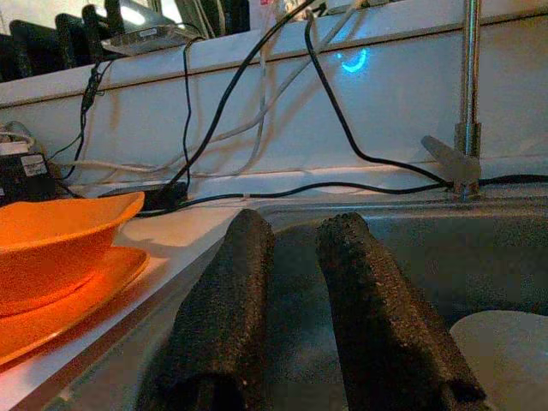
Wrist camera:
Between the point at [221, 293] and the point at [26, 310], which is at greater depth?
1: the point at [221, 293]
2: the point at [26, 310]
2
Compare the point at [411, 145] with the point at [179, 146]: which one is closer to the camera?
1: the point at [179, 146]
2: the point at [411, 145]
2
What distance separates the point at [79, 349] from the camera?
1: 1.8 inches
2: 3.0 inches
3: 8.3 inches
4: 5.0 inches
3
